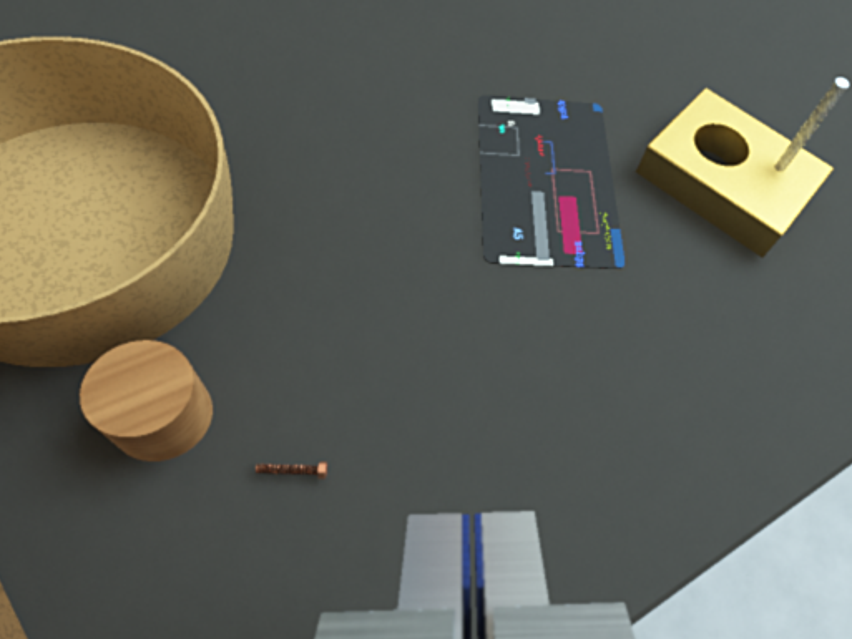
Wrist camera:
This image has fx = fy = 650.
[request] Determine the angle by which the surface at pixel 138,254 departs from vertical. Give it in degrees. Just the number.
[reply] 90
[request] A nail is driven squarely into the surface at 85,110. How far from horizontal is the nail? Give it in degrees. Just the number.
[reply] 10
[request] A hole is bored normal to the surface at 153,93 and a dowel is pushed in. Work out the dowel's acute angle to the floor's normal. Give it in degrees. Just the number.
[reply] 83
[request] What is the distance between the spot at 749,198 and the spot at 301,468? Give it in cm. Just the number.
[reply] 19.1
